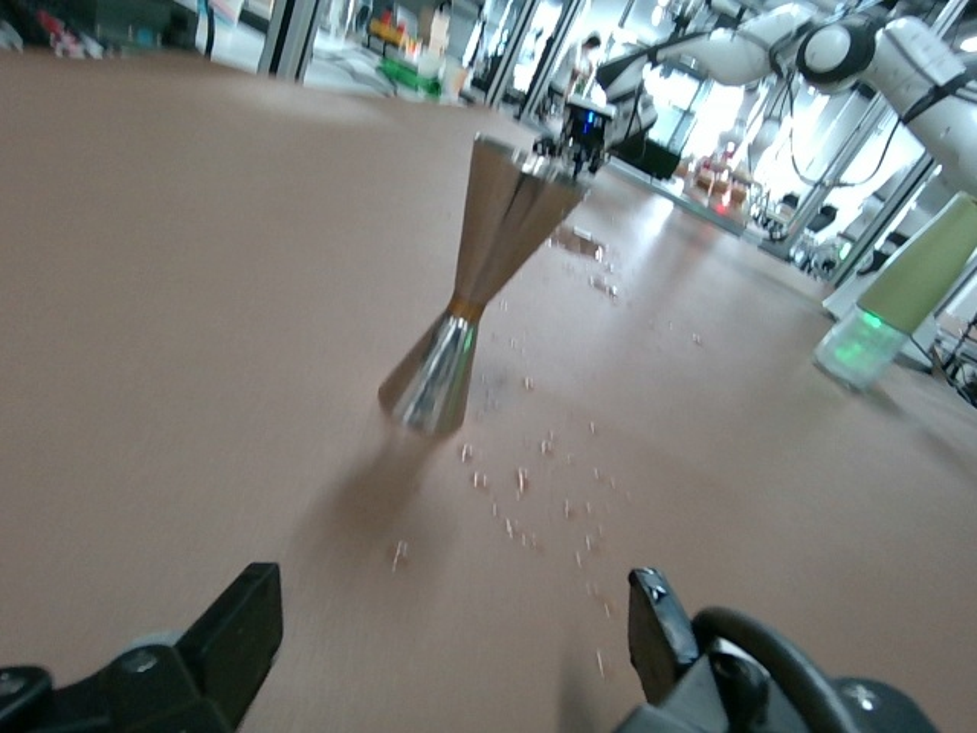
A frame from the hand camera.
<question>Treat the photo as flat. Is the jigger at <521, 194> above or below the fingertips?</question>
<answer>above</answer>
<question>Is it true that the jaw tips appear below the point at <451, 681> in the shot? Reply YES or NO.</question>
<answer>NO</answer>
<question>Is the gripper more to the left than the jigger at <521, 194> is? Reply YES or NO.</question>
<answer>YES</answer>
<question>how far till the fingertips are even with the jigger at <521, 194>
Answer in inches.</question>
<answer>2.1 inches</answer>
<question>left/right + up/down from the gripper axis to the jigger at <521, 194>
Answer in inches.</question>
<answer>0.8 inches to the right, then 4.7 inches up</answer>
